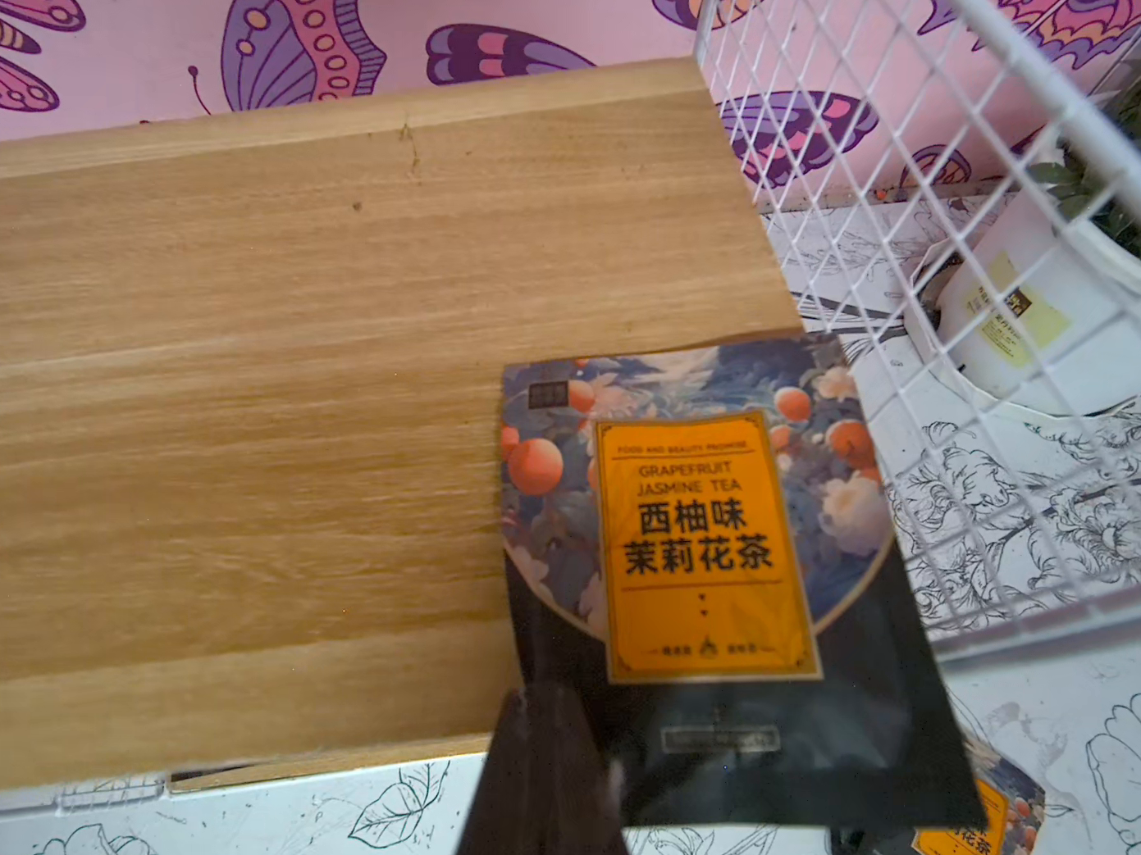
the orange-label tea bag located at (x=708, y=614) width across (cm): 3.6
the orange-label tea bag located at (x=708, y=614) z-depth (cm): 10.2
